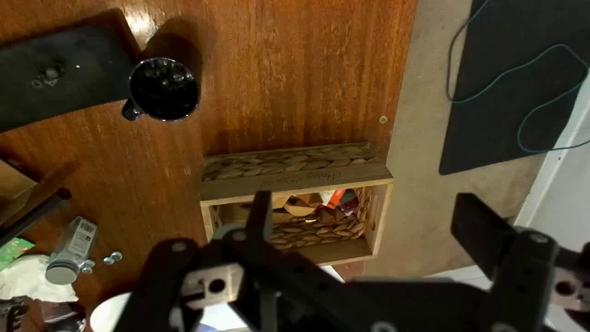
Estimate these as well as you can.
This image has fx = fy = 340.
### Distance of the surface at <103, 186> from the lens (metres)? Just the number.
0.575

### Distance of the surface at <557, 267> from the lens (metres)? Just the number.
0.105

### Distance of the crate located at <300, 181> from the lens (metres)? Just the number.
0.543

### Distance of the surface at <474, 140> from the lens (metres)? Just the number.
1.850

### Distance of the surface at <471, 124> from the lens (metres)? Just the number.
1.777

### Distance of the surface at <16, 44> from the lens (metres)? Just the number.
0.416

